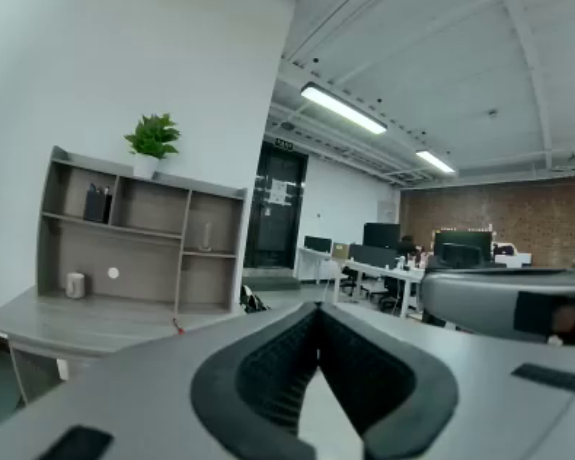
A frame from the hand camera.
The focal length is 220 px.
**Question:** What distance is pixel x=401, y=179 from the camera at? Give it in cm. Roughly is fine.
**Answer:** Estimated at 500 centimeters.

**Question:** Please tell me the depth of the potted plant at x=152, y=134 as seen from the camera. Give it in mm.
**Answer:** I'd say 774 millimeters.

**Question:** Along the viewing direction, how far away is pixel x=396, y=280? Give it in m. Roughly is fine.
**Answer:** Pixel x=396, y=280 sits about 2.99 meters away.

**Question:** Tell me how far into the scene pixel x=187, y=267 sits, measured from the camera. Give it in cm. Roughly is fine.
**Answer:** Approximately 105 centimeters.

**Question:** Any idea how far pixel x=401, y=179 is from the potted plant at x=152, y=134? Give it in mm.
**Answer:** Around 5521 millimeters, point to point.

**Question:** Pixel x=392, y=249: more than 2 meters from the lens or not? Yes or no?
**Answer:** Yes.

